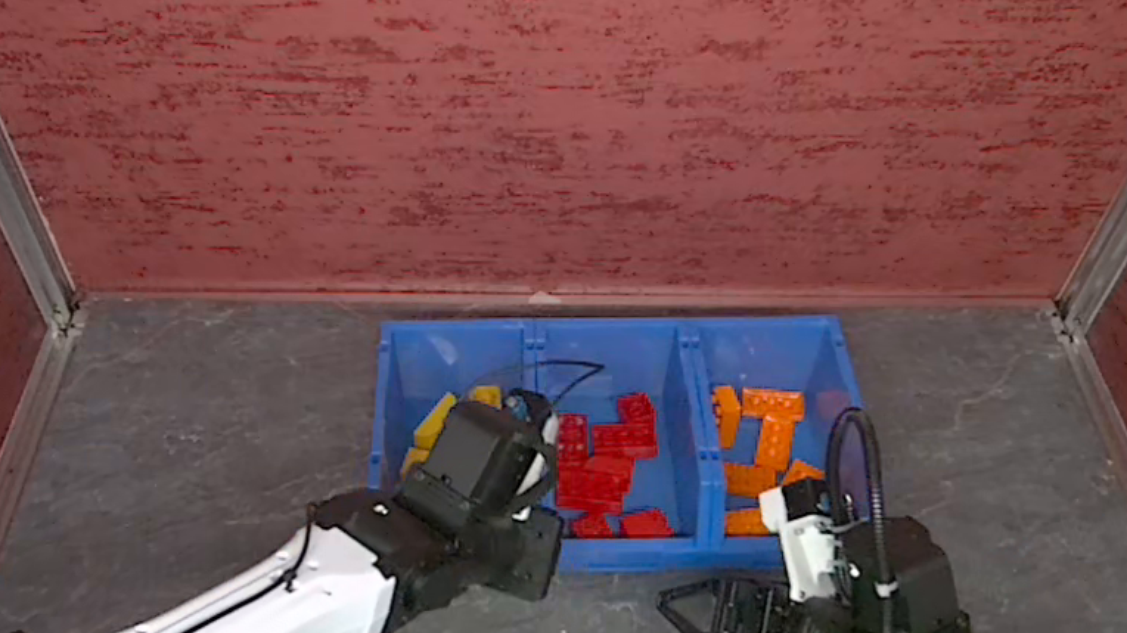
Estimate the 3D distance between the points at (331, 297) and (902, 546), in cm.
78.8
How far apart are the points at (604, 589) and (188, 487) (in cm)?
42.6
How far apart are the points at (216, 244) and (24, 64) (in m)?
0.271
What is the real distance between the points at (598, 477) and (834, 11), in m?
0.487
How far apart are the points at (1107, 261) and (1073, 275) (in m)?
0.042
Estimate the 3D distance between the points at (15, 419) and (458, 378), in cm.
50.6
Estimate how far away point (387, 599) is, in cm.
60.3
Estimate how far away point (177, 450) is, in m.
1.111
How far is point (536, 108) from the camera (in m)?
1.062
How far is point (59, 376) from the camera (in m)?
1.200
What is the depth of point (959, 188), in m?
1.144
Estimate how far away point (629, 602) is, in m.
0.995
